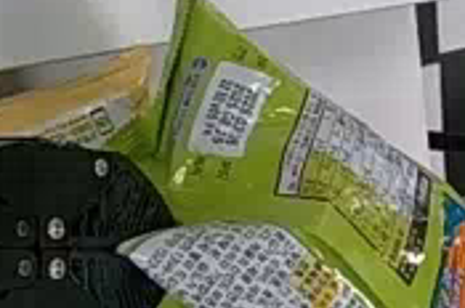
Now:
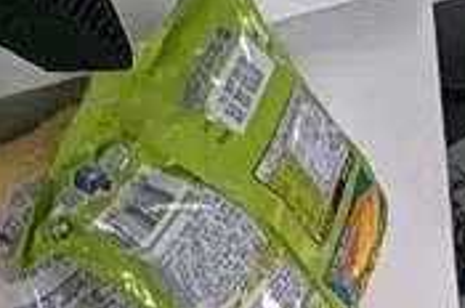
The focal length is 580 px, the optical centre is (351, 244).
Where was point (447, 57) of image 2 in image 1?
[461, 106]
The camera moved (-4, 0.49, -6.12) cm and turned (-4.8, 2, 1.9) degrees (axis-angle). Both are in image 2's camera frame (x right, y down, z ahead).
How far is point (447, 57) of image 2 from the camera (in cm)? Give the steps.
Match in image 1: (461, 106)
Lens distortion: small
With the camera's turn undone = (461, 106) rotated by (4.8, -2, -1.9) degrees = (437, 51)
Parallax in x = 437 - 447 = -10 px
Pixels from centre = 437 - 351 = 86 px
Depth = (focal length * move right - pixels from centre * move ahead) / parallax = (580 * (-4) - 86 * (-6.12)) / (-10) = (-2320 - (-526.32)) / (-10) = -1793.68 / (-10) = 179.4 cm
